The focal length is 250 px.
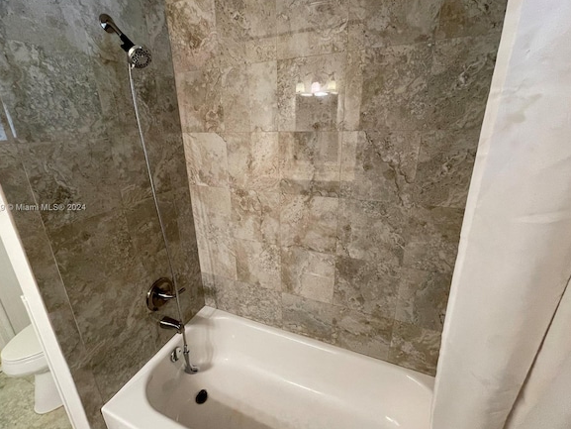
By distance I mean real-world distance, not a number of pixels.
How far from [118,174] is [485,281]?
1.20 meters

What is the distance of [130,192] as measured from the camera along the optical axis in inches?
41.2

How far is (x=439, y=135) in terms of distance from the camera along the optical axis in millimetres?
913

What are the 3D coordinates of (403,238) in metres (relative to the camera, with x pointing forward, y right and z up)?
(1.07, 0.48, -0.10)

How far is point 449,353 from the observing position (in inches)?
23.1

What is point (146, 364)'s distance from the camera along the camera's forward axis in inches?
49.1

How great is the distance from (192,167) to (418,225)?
1120 mm

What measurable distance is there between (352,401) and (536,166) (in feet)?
4.58

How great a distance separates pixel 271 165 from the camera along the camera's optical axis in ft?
3.87

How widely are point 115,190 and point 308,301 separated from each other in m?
1.04

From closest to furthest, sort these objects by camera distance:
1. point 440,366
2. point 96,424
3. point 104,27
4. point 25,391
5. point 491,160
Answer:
point 491,160 → point 440,366 → point 104,27 → point 96,424 → point 25,391

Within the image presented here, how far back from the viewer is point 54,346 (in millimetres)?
869

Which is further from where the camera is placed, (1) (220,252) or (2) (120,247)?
(1) (220,252)

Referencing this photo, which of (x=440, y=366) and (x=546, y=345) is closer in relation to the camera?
(x=546, y=345)

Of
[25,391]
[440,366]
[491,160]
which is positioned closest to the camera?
[491,160]

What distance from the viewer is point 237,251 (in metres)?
1.41

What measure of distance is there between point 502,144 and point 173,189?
1.28 meters

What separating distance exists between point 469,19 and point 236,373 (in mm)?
1926

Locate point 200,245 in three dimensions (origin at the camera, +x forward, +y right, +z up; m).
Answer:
(1.49, -0.51, -0.18)

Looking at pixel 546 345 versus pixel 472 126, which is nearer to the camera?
pixel 546 345

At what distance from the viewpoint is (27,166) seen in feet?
2.36

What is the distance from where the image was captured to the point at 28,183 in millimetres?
724

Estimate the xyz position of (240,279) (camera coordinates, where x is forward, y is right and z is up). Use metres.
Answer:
(1.47, -0.26, -0.38)
